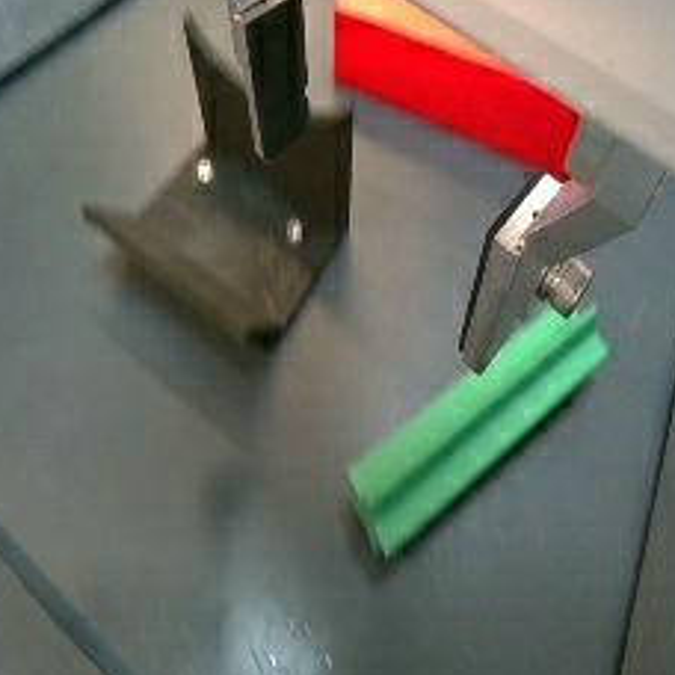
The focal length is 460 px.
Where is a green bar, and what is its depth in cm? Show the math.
Location: (424, 466)
Edges: (363, 520), (593, 315)
Span in the image = √((593 − 363)² + (520 − 315)²) = 308 px
Physical span ≈ 14.9 cm
Depth = focal length × physical span / span in the image = 460 × 14.9 / 308 = 22.3 cm
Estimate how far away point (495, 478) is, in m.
0.242
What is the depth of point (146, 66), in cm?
38.0
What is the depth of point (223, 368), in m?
0.264
